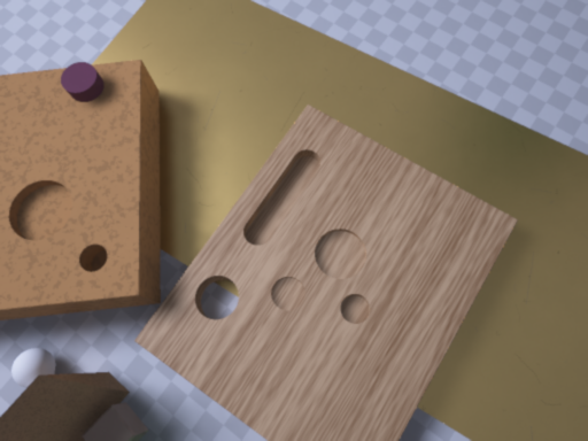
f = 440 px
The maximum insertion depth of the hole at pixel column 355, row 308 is 7 millimetres.
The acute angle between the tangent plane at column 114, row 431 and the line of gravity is 90 degrees.
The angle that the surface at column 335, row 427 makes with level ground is 0 degrees.
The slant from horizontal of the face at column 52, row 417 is 76 degrees.
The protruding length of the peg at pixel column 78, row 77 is 13 millimetres.
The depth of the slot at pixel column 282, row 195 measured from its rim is 11 millimetres.
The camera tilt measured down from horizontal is 72 degrees.
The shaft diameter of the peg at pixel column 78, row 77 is 27 millimetres.
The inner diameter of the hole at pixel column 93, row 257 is 19 millimetres.
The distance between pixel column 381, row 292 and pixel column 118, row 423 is 191 millimetres.
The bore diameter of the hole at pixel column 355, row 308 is 20 millimetres.
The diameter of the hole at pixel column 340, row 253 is 37 millimetres.
